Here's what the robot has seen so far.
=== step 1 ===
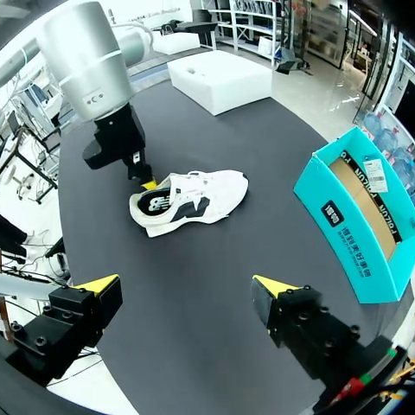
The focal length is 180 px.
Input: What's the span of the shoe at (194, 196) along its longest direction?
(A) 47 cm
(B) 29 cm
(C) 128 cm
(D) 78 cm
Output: (B)
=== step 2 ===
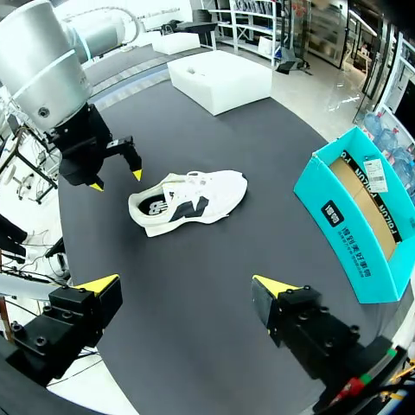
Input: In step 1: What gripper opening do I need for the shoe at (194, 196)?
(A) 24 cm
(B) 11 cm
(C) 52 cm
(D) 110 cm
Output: (B)
